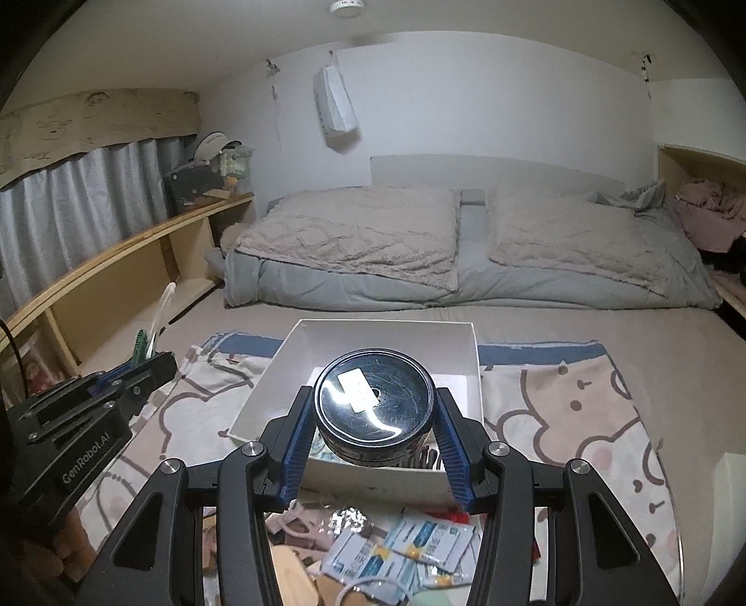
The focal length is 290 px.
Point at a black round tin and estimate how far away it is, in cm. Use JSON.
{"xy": [382, 434], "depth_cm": 9.4}
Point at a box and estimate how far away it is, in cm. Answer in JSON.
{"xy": [444, 348], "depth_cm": 48.5}
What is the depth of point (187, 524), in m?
0.049
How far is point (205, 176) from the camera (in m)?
0.919
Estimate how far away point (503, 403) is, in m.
0.440
